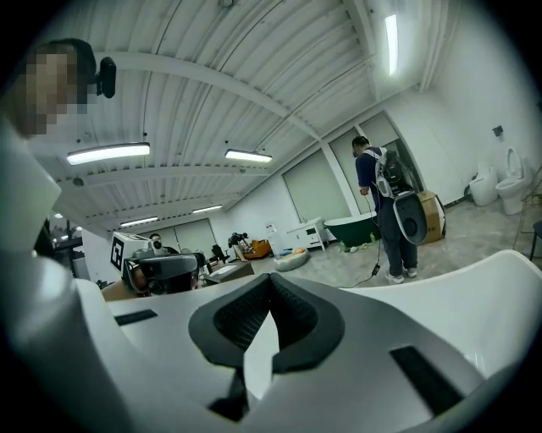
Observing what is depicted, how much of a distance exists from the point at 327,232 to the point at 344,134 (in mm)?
2612

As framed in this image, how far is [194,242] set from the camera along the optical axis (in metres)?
4.45

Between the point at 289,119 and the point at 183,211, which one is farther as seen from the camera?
the point at 183,211

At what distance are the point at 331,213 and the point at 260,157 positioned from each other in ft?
7.69

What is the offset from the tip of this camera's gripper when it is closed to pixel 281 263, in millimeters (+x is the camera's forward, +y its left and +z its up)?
(2741, -188, -1103)

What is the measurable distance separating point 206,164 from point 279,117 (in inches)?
73.61

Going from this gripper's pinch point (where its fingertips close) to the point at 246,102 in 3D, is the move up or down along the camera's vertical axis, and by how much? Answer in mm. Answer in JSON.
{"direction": "up", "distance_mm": 1714}

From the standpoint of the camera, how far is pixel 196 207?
4.44 m

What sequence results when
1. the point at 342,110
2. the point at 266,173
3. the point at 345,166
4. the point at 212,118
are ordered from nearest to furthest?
the point at 212,118 < the point at 342,110 < the point at 345,166 < the point at 266,173

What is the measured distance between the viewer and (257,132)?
7.576 ft

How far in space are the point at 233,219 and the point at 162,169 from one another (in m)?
3.99

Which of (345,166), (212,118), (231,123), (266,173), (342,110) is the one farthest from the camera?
(266,173)

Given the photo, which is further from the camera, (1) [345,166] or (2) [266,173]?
(2) [266,173]

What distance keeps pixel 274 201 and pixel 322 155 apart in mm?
2107

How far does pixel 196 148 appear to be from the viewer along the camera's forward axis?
202.6cm

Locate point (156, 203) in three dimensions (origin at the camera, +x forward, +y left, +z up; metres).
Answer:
(3.047, 3.511, 0.302)

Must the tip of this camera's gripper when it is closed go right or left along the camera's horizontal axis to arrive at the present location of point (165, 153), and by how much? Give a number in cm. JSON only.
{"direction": "left", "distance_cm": 188.6}

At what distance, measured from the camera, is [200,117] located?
145.3cm

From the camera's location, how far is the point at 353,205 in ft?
9.42

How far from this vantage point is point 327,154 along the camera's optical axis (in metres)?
3.05

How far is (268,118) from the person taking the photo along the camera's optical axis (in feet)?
6.70

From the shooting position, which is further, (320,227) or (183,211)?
(183,211)

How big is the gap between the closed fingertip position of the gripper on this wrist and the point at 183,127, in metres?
2.33

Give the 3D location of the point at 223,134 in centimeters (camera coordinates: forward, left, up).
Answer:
(201.9, 89.5, 141.8)

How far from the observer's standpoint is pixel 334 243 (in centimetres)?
322.9

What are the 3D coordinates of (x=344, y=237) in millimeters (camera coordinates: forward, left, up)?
(2517, -1502, -507)

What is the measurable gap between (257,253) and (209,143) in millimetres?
3700
